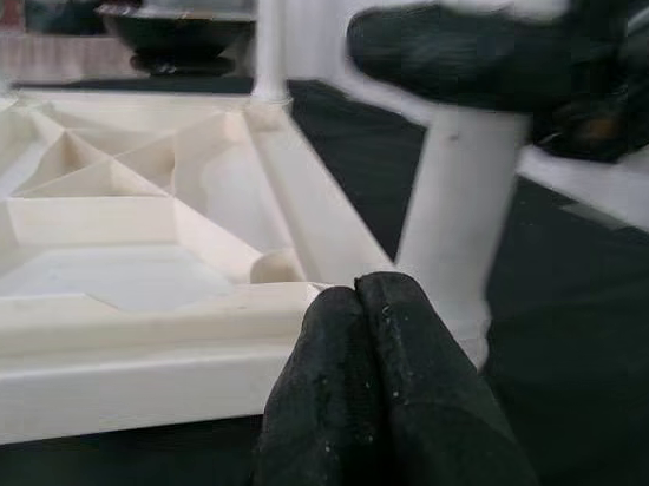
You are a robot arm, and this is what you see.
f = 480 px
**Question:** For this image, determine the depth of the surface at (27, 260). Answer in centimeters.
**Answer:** 24.1

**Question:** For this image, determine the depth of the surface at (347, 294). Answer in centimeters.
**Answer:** 8.5

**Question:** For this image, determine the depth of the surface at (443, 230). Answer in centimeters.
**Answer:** 17.3

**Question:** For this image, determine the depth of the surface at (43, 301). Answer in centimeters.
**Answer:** 15.6

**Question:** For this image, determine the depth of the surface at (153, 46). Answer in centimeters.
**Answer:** 82.8

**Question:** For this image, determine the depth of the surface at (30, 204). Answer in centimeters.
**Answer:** 23.2

